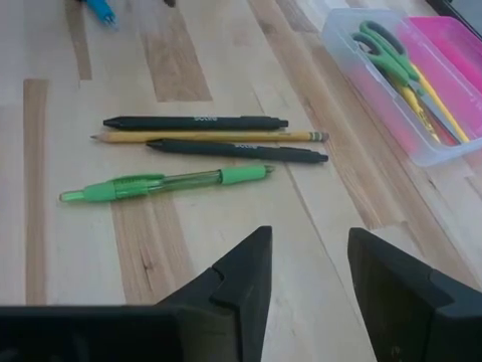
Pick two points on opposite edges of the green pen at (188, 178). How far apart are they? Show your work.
Real size ~ 14.0 cm
Endpoints: (59, 197), (270, 167)
Apparent size = sqrt((270 - 59)**2 + (197 - 167)**2) = 213 px
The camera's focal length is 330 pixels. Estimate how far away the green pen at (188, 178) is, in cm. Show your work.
Depth = focal length * real size / apparent size = 330 * 14.0 / 213 = 21.7 cm
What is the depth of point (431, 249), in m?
0.28
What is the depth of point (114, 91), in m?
0.26
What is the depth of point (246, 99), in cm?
30.1
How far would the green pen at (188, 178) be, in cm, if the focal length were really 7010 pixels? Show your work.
Depth = focal length * real size / apparent size = 7010 * 14.0 / 213 = 460.8 cm
